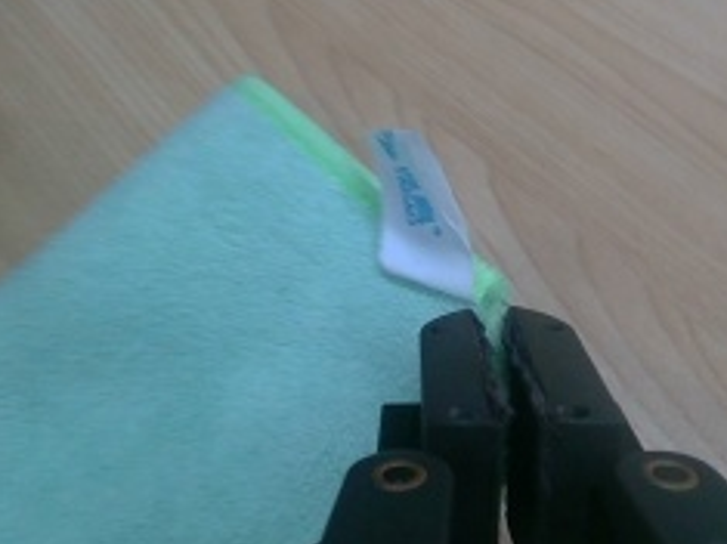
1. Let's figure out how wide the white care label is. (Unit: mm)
19
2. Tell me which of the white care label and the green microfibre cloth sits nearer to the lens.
green microfibre cloth
